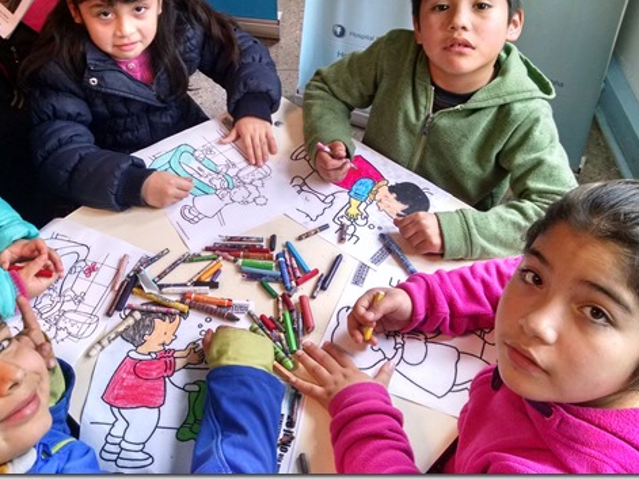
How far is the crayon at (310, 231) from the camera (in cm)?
116.9
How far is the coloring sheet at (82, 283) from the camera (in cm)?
110.6
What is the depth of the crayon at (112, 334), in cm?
102.9
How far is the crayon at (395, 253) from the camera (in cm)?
113.3
